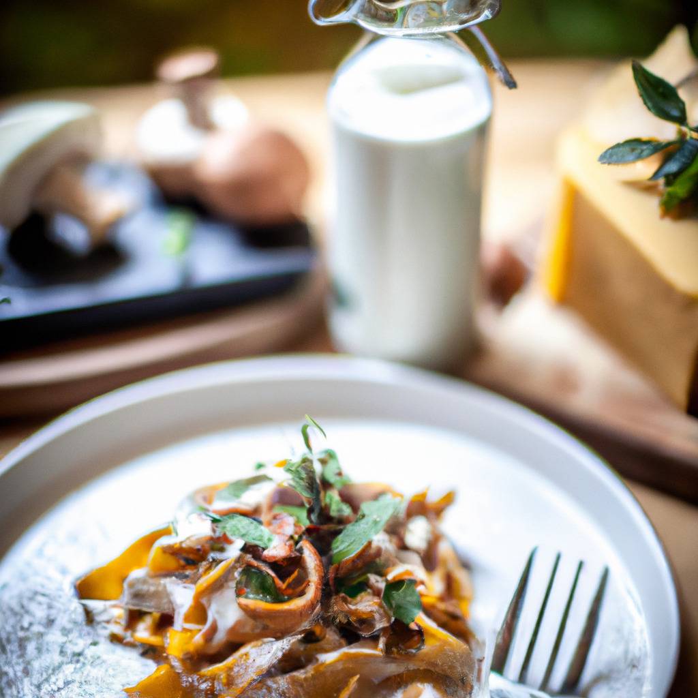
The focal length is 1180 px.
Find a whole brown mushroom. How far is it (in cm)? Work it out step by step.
Location: (252, 176)
Endpoints: (195, 163), (307, 188)
Span in the image = √((307 − 195)² + (188 − 163)²) = 115 px
True span ≈ 5.6 cm
Distance = focal length × true span / span in the image = 1180 × 5.6 / 115 = 57.5 cm
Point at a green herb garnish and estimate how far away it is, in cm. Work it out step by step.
Location: (306, 484)
Endpoints: (297, 460), (317, 522)
Span in the image = √((317 − 297)² + (522 − 460)²) = 65 px
True span ≈ 2.2 cm
Distance = focal length × true span / span in the image = 1180 × 2.2 / 65 = 39.9 cm
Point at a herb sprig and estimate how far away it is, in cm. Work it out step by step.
Location: (365, 526)
Endpoints: (332, 558), (398, 497)
Span in the image = √((398 − 332)² + (558 − 497)²) = 90 px
True span ≈ 3.0 cm
Distance = focal length × true span / span in the image = 1180 × 3.0 / 90 = 39.3 cm
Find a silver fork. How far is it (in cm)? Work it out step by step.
Location: (555, 649)
Endpoints: (513, 696), (583, 562)
Span in the image = √((583 − 513)² + (696 − 562)²) = 151 px
True span ≈ 5.1 cm
Distance = focal length × true span / span in the image = 1180 × 5.1 / 151 = 39.9 cm
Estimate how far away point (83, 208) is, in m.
0.55
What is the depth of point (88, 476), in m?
0.46
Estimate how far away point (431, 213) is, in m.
0.49
